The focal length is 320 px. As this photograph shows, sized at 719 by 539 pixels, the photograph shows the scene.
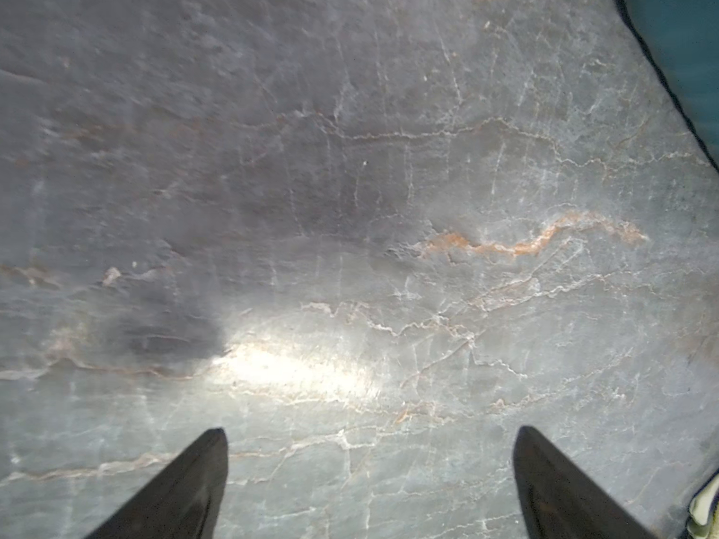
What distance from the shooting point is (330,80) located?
0.376 ft

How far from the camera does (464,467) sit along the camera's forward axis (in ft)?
0.65

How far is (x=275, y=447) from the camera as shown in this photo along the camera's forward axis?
144mm

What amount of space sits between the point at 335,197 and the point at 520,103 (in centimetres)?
9.7

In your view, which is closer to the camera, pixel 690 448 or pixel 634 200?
pixel 634 200

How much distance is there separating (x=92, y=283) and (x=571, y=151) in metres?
0.21

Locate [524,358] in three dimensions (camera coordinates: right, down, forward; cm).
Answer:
(10.0, 5.1, 19.4)

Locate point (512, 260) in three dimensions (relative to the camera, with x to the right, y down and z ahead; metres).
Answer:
(0.081, -0.005, 0.168)

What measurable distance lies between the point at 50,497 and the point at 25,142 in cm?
11.5

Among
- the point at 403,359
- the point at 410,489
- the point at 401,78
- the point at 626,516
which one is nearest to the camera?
the point at 626,516

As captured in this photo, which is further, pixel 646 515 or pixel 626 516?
pixel 646 515

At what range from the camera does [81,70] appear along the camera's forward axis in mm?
90

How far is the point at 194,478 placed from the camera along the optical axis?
79mm

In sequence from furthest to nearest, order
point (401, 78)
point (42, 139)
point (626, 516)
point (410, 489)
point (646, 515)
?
point (646, 515)
point (410, 489)
point (401, 78)
point (42, 139)
point (626, 516)

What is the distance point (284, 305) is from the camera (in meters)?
0.13

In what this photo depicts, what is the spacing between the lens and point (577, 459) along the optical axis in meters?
0.25

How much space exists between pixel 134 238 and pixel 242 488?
112mm

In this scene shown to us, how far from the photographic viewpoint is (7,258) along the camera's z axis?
3.71 inches

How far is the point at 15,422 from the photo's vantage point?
10.6cm

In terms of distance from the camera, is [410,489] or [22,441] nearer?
[22,441]

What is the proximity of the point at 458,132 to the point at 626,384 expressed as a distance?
0.808 ft

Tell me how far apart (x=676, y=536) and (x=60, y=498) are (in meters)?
0.64

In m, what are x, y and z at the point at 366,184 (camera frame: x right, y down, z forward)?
(0.003, -0.032, 0.128)
